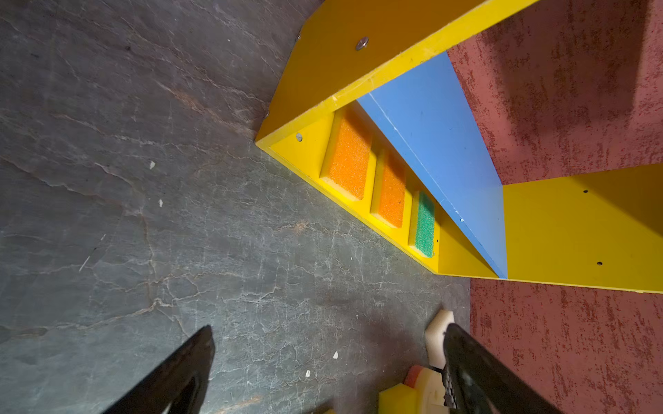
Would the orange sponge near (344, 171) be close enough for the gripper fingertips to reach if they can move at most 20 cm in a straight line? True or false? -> false
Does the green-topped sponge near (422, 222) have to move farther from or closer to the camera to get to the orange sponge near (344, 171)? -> closer
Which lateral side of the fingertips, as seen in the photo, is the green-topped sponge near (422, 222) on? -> right
